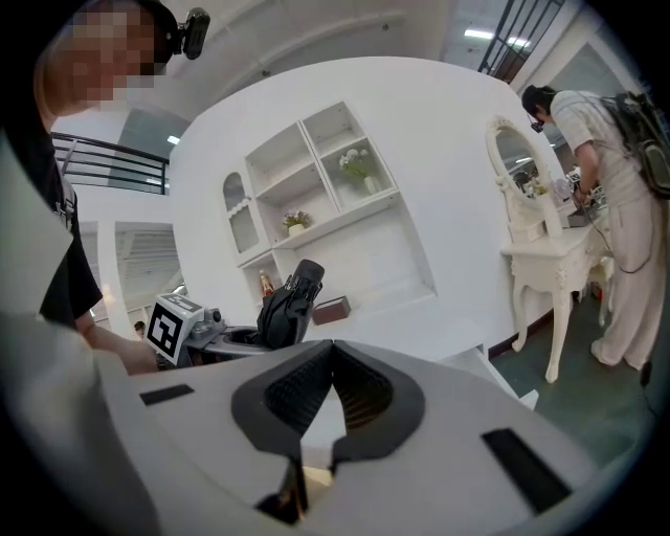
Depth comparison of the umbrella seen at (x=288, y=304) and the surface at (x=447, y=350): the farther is the surface at (x=447, y=350).
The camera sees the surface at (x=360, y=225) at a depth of 0.93 meters.
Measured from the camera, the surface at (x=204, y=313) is 0.19 meters away.
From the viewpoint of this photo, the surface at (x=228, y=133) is 1.10 meters away.
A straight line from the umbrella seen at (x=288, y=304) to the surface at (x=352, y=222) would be 0.82 meters long.
